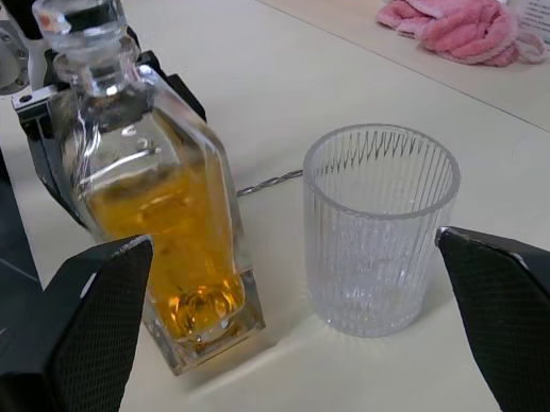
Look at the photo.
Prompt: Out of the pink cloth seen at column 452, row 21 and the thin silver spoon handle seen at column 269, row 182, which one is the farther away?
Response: pink cloth

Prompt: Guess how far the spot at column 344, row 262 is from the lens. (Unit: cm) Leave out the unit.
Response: 19.5

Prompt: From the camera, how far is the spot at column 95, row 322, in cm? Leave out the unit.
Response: 6.7

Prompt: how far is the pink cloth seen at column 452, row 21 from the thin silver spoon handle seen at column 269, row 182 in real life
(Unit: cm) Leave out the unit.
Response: 28.4

